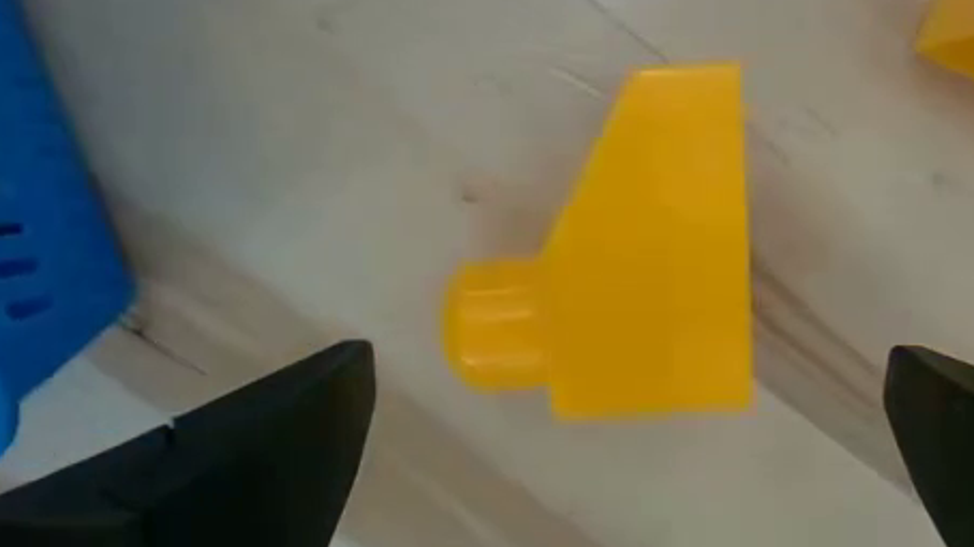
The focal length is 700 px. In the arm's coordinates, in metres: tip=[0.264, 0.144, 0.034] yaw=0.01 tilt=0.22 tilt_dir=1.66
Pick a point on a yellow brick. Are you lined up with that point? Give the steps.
Yellow brick: at (646, 249)
Going straight down, the gripper lands at: (630, 347)
Gap right in the picture ≈ 0.003 m
Gap up in the picture ≈ 0.018 m
Picture right, in the arm's axes = (cos(yaw), sin(yaw)) = (cos(0.01), sin(0.01)) = (1.000, 0.010)
Picture up, in the arm's axes = (-sin(yaw), cos(yaw)) = (-0.010, 1.000)
Move = gap right · picture right + gap up · picture up = 0.003 · (1.000, 0.010) + 0.018 · (-0.010, 1.000) = (0.003, 0.018) m
New position = tip + move = (0.264, 0.144) + (0.003, 0.018) = (0.267, 0.162) m
Length of the move = √(0.003² + 0.018²) = 0.018 m
Lined up (within 0.02 m)? 0.018 < 0.02, so yes
